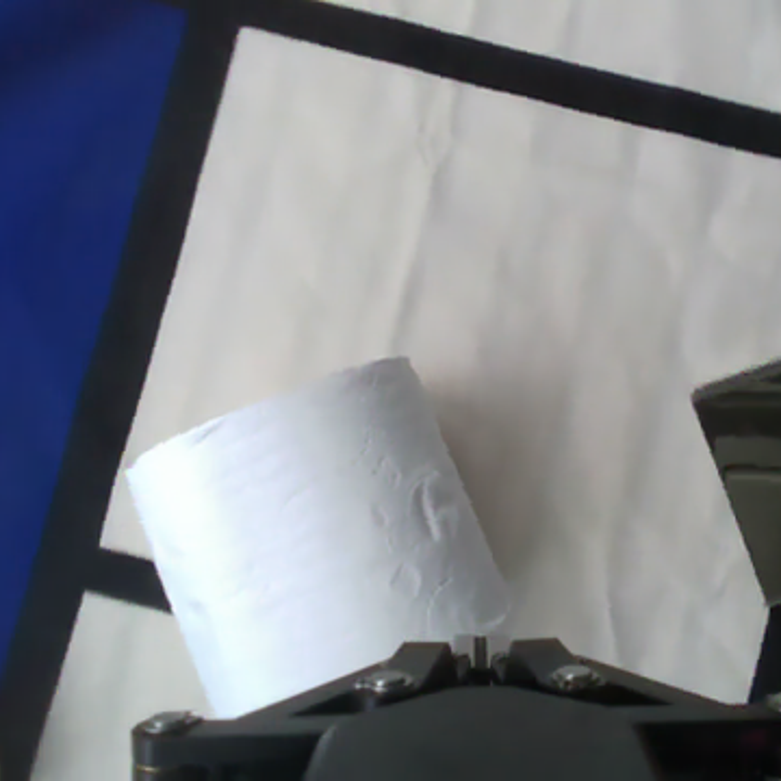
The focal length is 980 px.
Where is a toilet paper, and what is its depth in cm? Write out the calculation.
Position in the image: (326, 565)
Opposite edges: (167, 594), (461, 484)
Size in pixels = sqrt((461 - 167)**2 + (594 - 484)**2) = 314 px
Real size ~ 11.2 cm
Distance from the camera = focal length * real size / size in pixels = 980 * 11.2 / 314 = 35.0 cm
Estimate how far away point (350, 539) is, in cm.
33.1
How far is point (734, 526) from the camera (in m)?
0.434
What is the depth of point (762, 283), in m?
0.441
